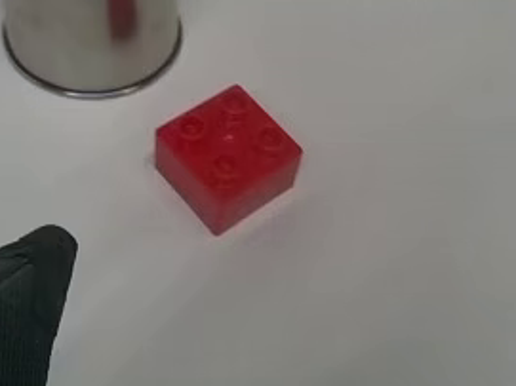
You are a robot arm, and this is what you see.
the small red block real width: 3.5 cm.
